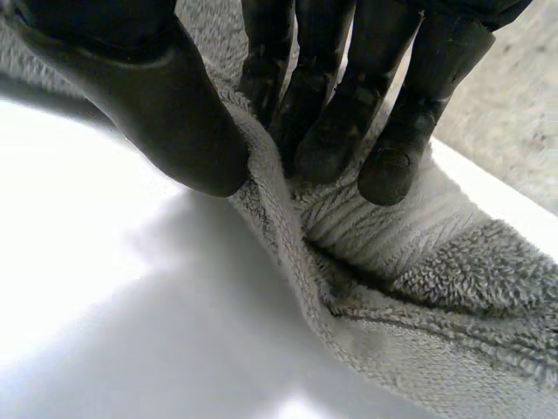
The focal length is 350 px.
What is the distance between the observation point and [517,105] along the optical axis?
1.584 feet

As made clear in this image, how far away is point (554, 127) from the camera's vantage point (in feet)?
1.519

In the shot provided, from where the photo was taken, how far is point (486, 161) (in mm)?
519

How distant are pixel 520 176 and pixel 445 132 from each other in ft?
0.405

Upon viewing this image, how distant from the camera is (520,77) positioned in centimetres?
47.5

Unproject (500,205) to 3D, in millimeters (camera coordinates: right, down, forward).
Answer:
(301, -1, 456)

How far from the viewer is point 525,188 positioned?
1.631 feet

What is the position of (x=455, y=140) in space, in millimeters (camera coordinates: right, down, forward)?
(284, -105, 540)

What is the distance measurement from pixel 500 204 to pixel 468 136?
128 millimetres

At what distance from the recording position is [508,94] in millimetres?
486

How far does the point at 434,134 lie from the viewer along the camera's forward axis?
55.8 centimetres

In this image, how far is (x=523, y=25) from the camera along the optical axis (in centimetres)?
46.2

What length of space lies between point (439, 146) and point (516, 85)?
0.411 feet

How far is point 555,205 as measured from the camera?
1.571 ft

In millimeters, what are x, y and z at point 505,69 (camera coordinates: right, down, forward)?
(326, -195, 483)

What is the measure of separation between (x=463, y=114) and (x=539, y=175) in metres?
0.137

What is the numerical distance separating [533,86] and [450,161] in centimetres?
14.3

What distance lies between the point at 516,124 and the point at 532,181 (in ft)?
0.278
